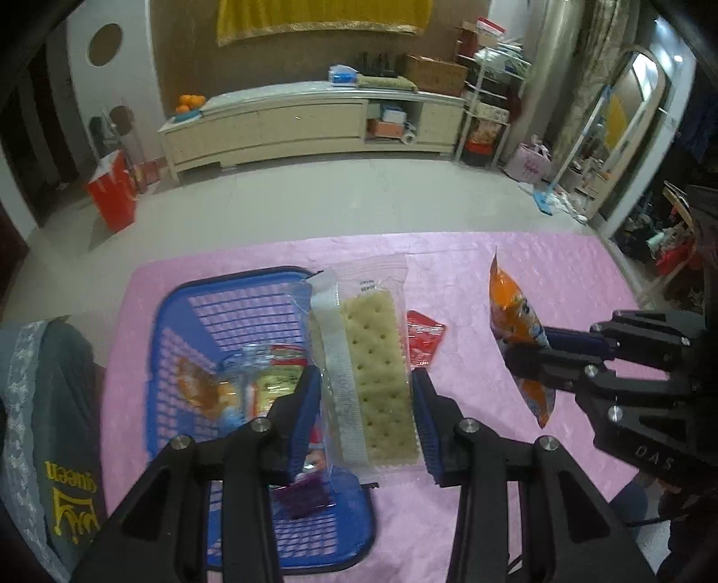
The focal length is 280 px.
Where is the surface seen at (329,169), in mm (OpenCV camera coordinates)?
(-174, -680, 1297)

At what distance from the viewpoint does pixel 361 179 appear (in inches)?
49.69

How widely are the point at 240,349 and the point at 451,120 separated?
1.607 metres

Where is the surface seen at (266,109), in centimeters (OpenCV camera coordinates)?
(-46.5, -92.8, 103.5)

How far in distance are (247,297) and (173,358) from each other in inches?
3.69

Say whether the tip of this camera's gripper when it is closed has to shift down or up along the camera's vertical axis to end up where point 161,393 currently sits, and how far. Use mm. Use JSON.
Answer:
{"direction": "down", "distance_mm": 41}

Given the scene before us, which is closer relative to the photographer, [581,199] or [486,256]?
[486,256]

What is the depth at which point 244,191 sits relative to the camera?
3.816 feet

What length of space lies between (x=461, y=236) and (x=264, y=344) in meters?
0.371

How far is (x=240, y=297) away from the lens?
0.799ft

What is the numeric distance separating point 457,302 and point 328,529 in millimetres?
333

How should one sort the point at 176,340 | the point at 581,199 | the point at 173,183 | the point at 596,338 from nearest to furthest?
the point at 596,338 → the point at 176,340 → the point at 173,183 → the point at 581,199

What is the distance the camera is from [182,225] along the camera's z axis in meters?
1.026

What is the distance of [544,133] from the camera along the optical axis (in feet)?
4.199

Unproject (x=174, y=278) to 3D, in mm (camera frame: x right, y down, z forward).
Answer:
(-304, -36, 367)

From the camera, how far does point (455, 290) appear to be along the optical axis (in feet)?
1.301

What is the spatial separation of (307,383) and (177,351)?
0.638ft

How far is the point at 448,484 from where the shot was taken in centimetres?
5.8

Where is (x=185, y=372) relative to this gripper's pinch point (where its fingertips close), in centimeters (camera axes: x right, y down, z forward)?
(-17.1, 3.4, 8.9)

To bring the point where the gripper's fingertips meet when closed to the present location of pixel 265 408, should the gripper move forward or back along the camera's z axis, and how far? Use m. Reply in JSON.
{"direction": "forward", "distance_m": 0.105}

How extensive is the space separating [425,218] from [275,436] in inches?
46.68

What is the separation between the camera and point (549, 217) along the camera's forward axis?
131.1cm

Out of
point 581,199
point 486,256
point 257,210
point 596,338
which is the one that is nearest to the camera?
point 596,338

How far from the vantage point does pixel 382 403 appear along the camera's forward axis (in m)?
0.100

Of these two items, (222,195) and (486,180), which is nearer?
(222,195)

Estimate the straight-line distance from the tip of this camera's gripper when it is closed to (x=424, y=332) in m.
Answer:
0.233

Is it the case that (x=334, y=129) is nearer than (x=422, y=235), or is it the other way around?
(x=422, y=235)
